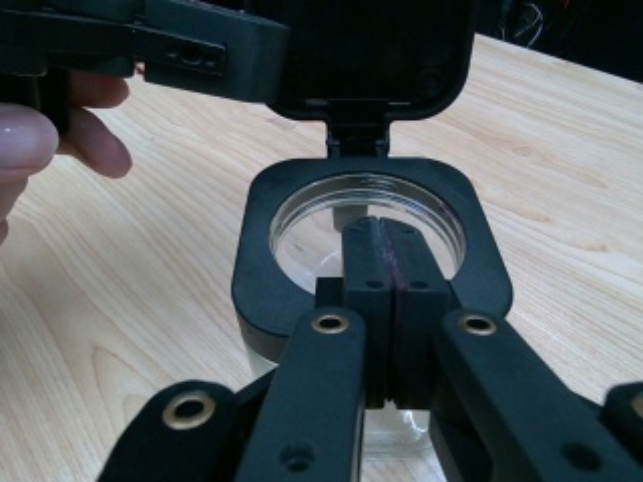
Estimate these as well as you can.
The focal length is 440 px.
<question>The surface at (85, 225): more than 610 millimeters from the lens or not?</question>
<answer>no</answer>
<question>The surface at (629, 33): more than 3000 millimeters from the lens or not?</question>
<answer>no</answer>
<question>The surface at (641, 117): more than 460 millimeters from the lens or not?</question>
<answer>no</answer>
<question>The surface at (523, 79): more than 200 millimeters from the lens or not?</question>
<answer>yes</answer>
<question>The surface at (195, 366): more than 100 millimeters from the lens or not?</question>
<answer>yes</answer>
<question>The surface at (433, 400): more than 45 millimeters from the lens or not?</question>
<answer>yes</answer>
